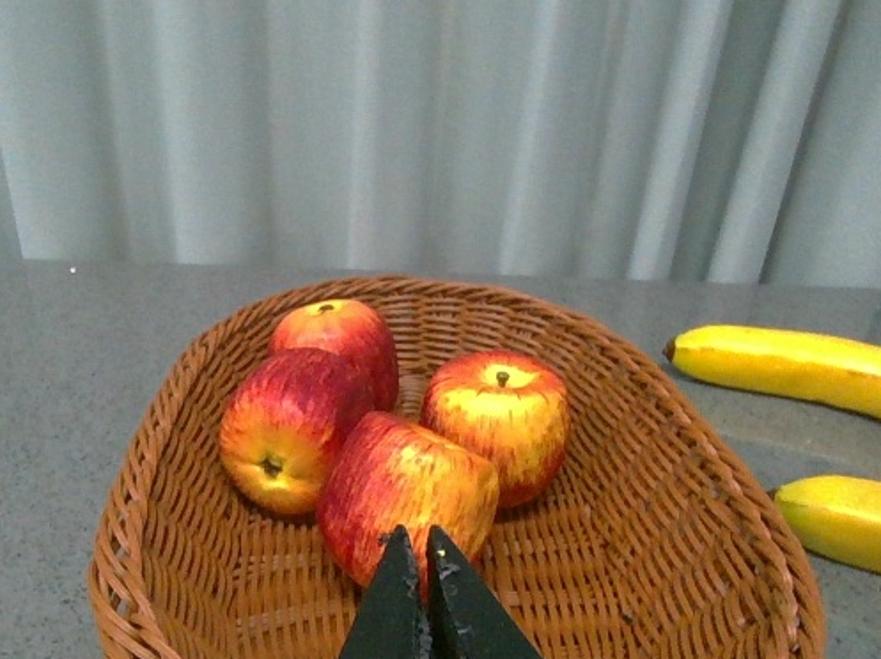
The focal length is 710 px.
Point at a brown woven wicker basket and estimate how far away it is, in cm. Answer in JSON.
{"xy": [656, 578], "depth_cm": 27.6}
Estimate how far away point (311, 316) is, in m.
0.363
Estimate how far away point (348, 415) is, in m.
0.302
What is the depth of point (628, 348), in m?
0.363
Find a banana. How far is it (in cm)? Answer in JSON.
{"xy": [849, 374], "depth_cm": 43.1}
